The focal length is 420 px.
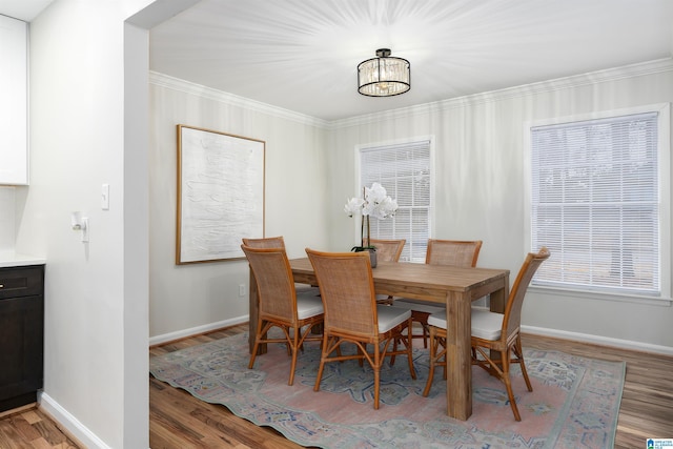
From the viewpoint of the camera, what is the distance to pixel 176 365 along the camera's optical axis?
10.8ft

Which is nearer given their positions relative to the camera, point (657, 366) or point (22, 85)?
point (22, 85)

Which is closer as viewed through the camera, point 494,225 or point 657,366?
point 657,366

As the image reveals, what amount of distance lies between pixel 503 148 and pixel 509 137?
129mm

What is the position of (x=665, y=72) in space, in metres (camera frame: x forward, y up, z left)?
(3.53, 1.30, -2.79)

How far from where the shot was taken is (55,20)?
2.41m

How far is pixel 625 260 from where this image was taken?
3746 mm

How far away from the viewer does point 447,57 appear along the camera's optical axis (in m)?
3.43

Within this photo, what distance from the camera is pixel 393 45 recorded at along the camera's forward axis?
320 centimetres

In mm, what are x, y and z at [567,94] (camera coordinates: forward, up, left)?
(3982, 1249, -2212)

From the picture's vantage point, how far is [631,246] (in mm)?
3725

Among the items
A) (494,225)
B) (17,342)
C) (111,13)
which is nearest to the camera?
(111,13)

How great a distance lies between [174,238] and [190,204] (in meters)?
0.37

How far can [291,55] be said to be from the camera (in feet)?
11.0

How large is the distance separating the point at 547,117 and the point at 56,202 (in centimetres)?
416

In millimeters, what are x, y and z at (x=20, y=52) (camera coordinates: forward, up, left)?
(2668, 1107, 2029)

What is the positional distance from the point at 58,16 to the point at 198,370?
8.22ft

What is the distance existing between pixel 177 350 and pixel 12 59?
2484 mm

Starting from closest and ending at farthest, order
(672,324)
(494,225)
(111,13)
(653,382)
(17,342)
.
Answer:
1. (111,13)
2. (17,342)
3. (653,382)
4. (672,324)
5. (494,225)

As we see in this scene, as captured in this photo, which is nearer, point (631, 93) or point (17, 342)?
point (17, 342)

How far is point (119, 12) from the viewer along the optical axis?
188 centimetres

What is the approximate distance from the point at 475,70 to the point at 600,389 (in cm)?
273

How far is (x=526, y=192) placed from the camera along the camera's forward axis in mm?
4184
